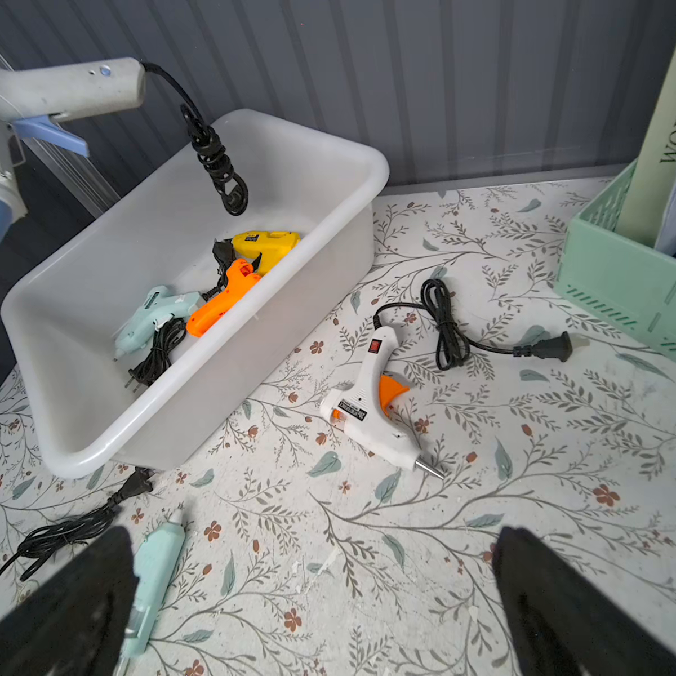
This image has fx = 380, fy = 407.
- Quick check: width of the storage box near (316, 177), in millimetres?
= 402
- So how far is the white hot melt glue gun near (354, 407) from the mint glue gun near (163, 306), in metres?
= 0.31
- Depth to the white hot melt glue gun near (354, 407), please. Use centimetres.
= 36
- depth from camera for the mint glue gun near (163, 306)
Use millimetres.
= 522
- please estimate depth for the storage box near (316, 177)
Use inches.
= 18
